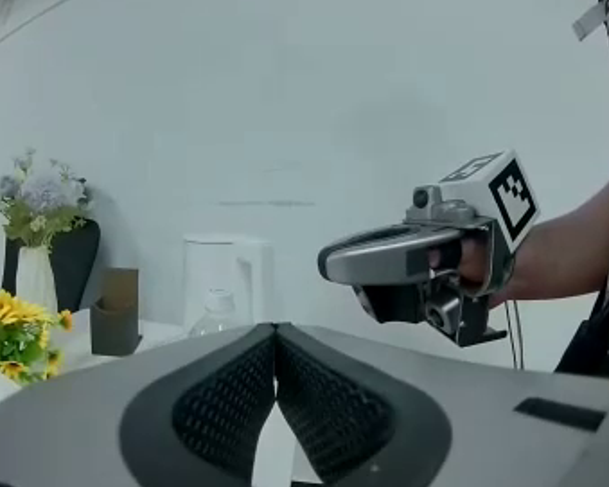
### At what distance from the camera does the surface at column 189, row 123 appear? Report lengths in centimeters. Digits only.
78.4

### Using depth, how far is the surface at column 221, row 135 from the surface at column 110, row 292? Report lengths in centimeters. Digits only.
55.5

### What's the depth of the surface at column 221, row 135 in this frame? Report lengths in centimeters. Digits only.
78.0

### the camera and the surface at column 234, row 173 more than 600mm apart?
Yes.

